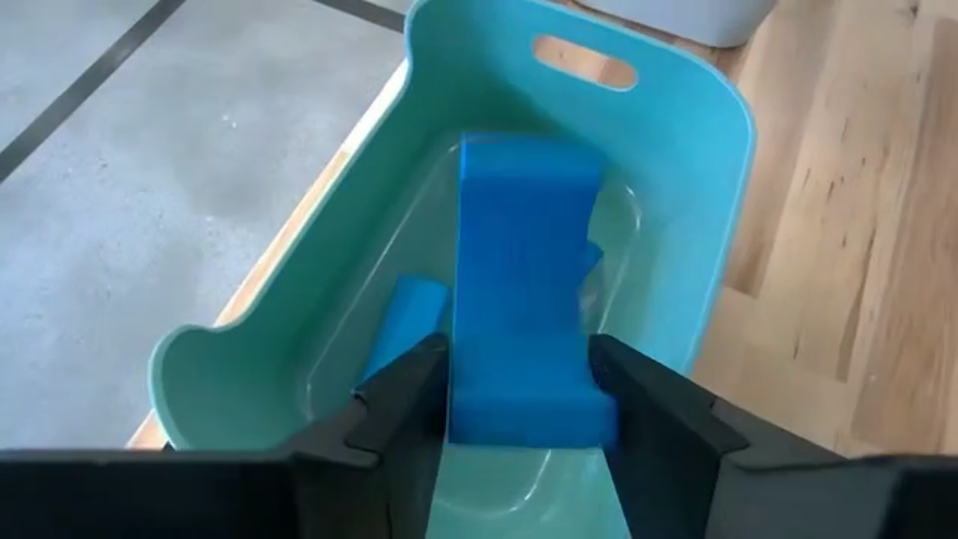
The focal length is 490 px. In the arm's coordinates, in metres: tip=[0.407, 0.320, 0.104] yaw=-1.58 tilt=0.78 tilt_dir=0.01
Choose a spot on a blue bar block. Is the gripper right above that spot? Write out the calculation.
Blue bar block: at (524, 270)
Where the gripper would land: (527, 358)
Offset right in the image: about -0.001 m
Offset up in the image: about 0.015 m
Image right, in the arm's axes = (cos(yaw), sin(yaw)) = (cos(-1.58), sin(-1.58)) = (-0.009, -1.000)
Image up, in the arm's axes = (-sin(yaw), cos(yaw)) = (1.000, -0.009)
Move = offset right * image right + offset up * image up = -0.001 * (-0.009, -1.000) + 0.015 * (1.000, -0.009) = (0.015, 0.001) m
New position = tip + move = (0.407, 0.320) + (0.015, 0.001) = (0.422, 0.321) m
Distance to move = sqrt(0.015^2 + 0.001^2) = 0.015 m
Lined up (within 0.02 m)? 0.015 < 0.02, so yes
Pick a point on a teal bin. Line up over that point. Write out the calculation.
Teal bin: at (689, 166)
Where the gripper would land: (527, 358)
Offset right in the image: about 0.074 m
Offset up in the image: about 0.098 m
Image right, in the arm's axes = (cos(yaw), sin(yaw)) = (cos(-1.58), sin(-1.58)) = (-0.009, -1.000)
Image up, in the arm's axes = (-sin(yaw), cos(yaw)) = (1.000, -0.009)
Move = offset right * image right + offset up * image up = 0.074 * (-0.009, -1.000) + 0.098 * (1.000, -0.009) = (0.097, -0.075) m
New position = tip + move = (0.407, 0.320) + (0.097, -0.075) = (0.504, 0.245) m
Distance to move = sqrt(0.097^2 + (-0.075)^2) = 0.123 m
Lined up already (within 0.02 m)? 0.123 >= 0.02, so no
